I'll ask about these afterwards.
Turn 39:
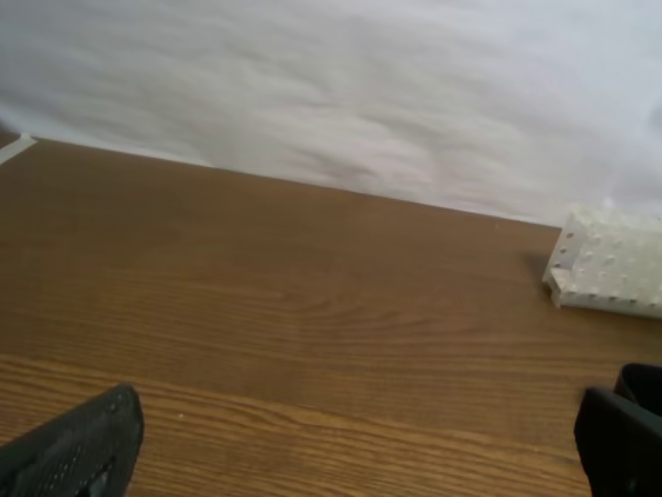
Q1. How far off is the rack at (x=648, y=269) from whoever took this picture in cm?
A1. The camera sees the rack at (x=648, y=269) at a depth of 42.7 centimeters.

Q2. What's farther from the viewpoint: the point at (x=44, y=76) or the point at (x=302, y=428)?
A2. Comparing how far the point at (x=44, y=76) and the point at (x=302, y=428) are from the camera, the farther is the point at (x=44, y=76).

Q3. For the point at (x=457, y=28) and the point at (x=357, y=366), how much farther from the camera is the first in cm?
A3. Along the optical axis, the point at (x=457, y=28) is offset behind the point at (x=357, y=366) by 16.8 centimeters.

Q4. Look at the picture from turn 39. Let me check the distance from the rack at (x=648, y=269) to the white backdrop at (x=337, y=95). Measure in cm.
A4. The vector from the rack at (x=648, y=269) to the white backdrop at (x=337, y=95) has a length of 40.9 centimeters.

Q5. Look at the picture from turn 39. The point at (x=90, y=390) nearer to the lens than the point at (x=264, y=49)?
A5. Yep

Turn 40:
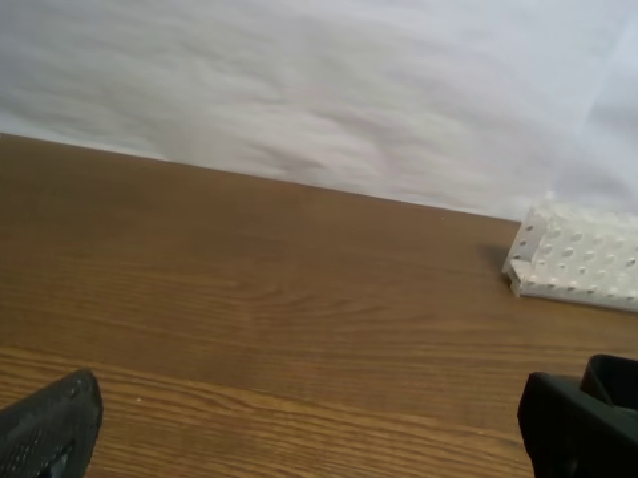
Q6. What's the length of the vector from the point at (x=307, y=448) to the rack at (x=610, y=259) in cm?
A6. The vector from the point at (x=307, y=448) to the rack at (x=610, y=259) has a length of 37.2 centimeters.

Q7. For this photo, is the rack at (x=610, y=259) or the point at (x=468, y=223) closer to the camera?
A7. Checking the rack at (x=610, y=259) against the point at (x=468, y=223), the one with less depth is the rack at (x=610, y=259).

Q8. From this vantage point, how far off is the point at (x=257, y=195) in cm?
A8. From the lens, the point at (x=257, y=195) is about 58.5 centimeters away.

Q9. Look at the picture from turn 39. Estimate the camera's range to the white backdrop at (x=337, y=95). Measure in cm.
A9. The distance between the lens and the white backdrop at (x=337, y=95) is 58.0 centimeters.

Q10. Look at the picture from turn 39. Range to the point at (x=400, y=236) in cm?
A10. The photo places the point at (x=400, y=236) at a depth of 53.9 centimeters.

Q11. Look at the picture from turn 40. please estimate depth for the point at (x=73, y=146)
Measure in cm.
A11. The distance from the camera to the point at (x=73, y=146) is 63.8 centimeters.

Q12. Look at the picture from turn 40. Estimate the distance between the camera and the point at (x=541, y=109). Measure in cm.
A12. The point at (x=541, y=109) appears at a camera distance of 56.6 centimeters.

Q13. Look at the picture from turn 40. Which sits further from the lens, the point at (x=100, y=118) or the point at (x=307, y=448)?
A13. Looking at the point at (x=307, y=448) and the point at (x=100, y=118), the one further back is the point at (x=100, y=118).

